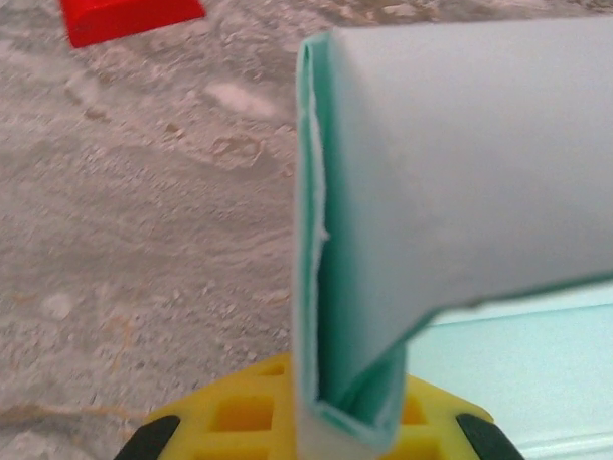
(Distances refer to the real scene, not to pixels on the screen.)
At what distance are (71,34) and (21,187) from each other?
0.072m

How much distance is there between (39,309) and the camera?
0.495 feet

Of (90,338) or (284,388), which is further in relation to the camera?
(90,338)

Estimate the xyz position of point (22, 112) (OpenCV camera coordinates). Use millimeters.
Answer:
(-124, -51, 171)

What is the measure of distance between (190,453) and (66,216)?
0.139 m

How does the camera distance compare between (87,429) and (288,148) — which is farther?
(288,148)

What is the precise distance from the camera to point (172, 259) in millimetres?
160

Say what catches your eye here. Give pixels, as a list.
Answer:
- paper box [466,156]

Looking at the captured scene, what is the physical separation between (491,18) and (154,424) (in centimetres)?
23.5

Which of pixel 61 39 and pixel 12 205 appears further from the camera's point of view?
pixel 61 39

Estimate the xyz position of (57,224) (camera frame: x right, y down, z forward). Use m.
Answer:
(-0.101, -0.002, 0.160)

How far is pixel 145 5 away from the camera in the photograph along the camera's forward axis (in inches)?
6.86

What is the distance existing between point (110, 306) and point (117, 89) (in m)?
0.097

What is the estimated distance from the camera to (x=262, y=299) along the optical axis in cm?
15.8

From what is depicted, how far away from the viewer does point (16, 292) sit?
0.152m

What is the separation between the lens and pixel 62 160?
0.547ft

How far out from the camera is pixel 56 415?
0.466 feet

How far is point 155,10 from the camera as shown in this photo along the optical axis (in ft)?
0.584
